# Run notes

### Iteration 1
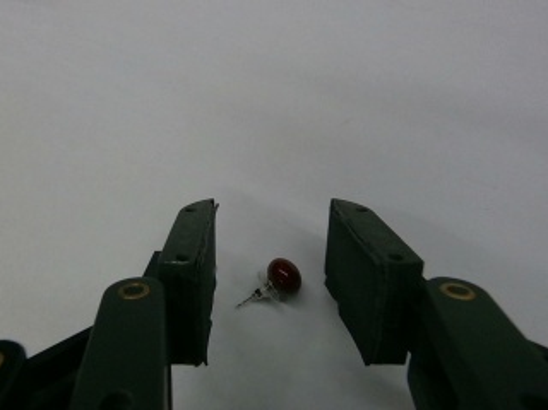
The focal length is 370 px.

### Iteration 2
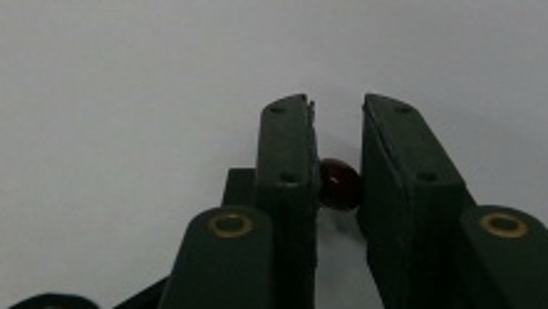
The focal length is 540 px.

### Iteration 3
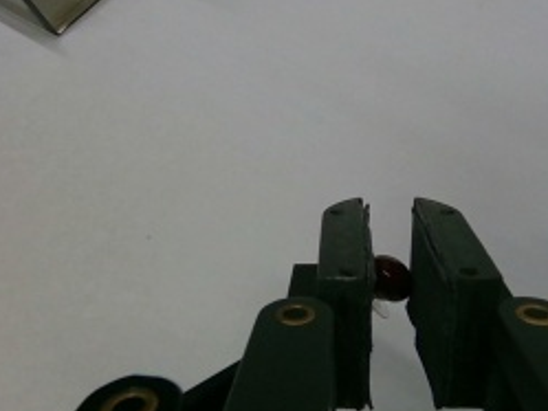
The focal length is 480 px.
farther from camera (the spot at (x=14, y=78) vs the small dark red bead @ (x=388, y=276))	the spot at (x=14, y=78)
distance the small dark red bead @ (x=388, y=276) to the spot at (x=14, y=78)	21 cm
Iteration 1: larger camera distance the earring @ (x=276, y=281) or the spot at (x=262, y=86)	the spot at (x=262, y=86)
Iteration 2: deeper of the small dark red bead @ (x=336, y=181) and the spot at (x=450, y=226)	the small dark red bead @ (x=336, y=181)
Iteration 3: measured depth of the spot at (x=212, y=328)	15 cm
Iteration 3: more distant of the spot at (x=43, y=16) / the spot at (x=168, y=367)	the spot at (x=43, y=16)
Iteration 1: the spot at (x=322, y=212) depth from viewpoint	13 cm
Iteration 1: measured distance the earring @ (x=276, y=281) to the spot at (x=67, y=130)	11 cm
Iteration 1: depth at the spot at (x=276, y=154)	14 cm
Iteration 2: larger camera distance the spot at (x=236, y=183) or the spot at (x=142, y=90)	the spot at (x=142, y=90)
